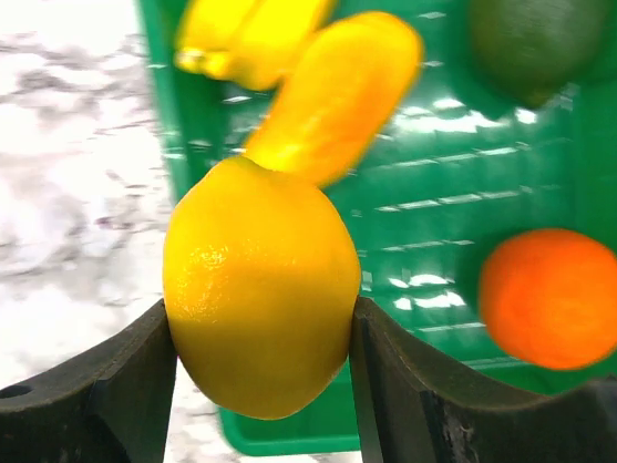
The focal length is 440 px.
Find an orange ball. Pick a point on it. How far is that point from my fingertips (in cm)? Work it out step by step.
Where the fingertips would meet: pixel (272, 308), depth ≈ 14.9 cm
Orange ball: pixel (555, 287), depth ≈ 20.9 cm
Forward = object depth − fingertip depth = 20.9 − 14.9 = 6.0 cm
Right of the fingertips ≈ 13.5 cm
Down from the fingertips ≈ -0.2 cm
Distance = √(forward² + right² + down²) = √(6.0² + 13.5² + (-0.2)²) = 14.8 cm
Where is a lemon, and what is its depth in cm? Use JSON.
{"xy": [261, 265], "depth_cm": 11.5}
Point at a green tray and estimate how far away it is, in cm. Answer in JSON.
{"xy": [466, 170], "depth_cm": 26.9}
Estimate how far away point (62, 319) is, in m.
0.331
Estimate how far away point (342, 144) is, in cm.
23.0
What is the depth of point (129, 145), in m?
0.297
